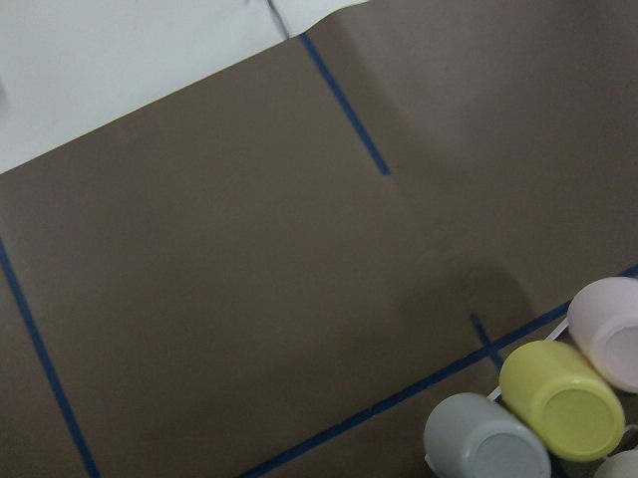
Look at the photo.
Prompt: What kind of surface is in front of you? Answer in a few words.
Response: A flat brown surface

Prompt: point (x=9, y=156) further than 400 millimetres from cam
(Y/N)
Response: Y

Prompt: Point (x=296, y=340) vs point (x=506, y=442): is the first one nearer the camera? (Y/N)
Response: N

Prompt: I want to know how far the yellow-green cup located at (x=560, y=399) is from the camera. Report lengths in millimetres. A rough figure will do. Digits only.
Response: 302

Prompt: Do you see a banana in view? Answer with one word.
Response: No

Prompt: Give me the range from the camera to point (x=159, y=256). Report lengths in millimetres. A rough figure will do. Digits only.
Response: 480

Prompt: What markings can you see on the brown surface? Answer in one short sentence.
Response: There are straight dark blue lines on it.

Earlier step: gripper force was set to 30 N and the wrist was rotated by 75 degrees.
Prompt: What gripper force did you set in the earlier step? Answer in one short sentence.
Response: The gripper force was set to 30 N.

